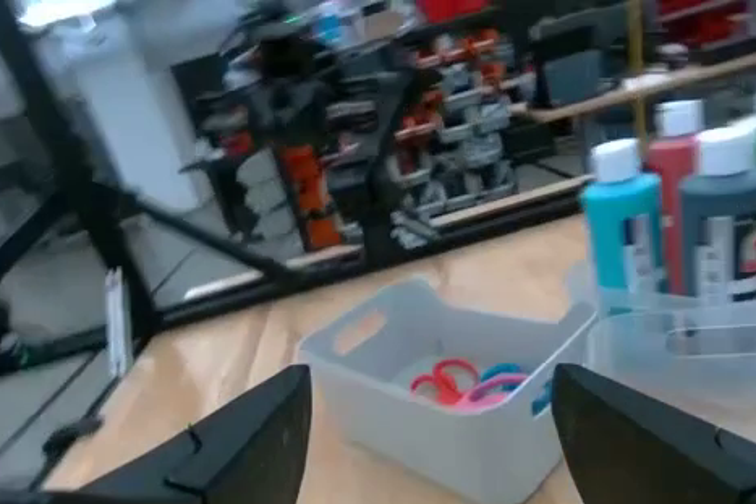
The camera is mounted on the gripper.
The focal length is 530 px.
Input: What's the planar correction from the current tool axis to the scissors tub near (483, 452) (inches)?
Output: Right 1.8in, down 5.0in
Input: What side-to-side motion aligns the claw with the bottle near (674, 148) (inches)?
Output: Right 8.6in
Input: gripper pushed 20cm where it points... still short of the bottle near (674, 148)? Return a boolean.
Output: True
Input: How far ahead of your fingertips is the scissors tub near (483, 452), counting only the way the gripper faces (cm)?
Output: Approx. 14.3cm
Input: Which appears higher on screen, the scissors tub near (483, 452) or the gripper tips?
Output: The gripper tips
